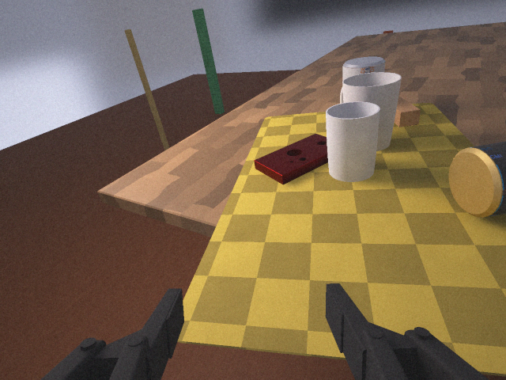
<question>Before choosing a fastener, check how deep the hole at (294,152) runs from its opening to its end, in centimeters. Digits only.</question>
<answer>0.6</answer>
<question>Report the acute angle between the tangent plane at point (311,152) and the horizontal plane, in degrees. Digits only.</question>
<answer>0</answer>
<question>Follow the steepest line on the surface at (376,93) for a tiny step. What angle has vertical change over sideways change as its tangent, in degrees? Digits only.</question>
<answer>88</answer>
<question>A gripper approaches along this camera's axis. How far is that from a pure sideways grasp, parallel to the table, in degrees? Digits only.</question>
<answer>31</answer>
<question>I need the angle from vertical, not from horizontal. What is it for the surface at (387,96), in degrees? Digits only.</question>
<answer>3</answer>
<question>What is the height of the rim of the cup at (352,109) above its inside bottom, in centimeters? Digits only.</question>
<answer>8.6</answer>
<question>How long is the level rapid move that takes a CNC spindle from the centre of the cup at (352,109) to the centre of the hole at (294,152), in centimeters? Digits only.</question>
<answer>9.4</answer>
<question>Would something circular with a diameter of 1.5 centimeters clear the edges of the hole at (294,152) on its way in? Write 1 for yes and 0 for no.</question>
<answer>1</answer>
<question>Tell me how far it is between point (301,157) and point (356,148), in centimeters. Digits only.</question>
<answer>10.1</answer>
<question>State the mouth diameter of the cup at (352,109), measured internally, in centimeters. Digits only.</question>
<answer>6.4</answer>
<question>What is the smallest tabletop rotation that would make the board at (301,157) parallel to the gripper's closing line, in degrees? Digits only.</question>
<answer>32</answer>
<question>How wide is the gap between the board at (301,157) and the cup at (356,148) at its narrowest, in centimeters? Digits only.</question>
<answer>1.2</answer>
